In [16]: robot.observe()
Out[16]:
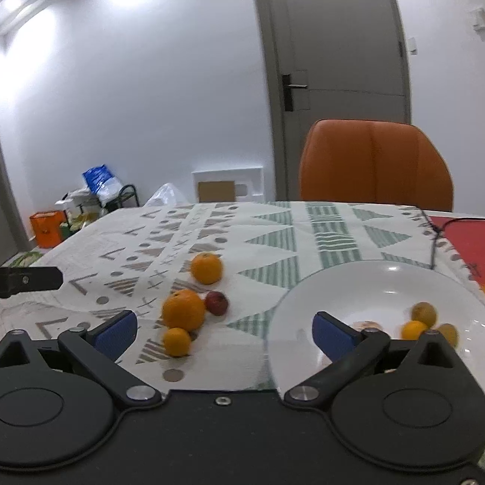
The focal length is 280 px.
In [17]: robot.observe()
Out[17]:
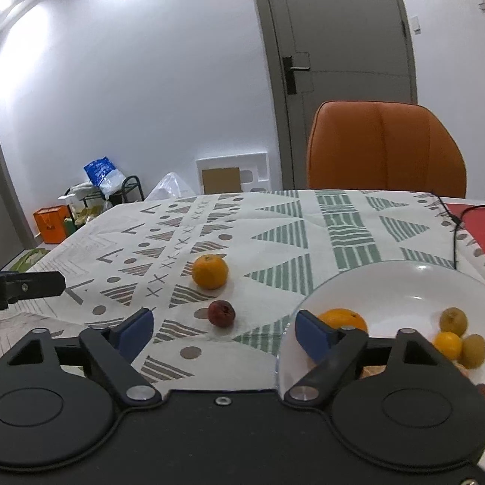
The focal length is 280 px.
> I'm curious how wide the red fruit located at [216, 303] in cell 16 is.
25 millimeters.
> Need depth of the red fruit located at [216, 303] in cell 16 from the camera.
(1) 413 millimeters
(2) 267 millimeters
(2) 267 millimeters
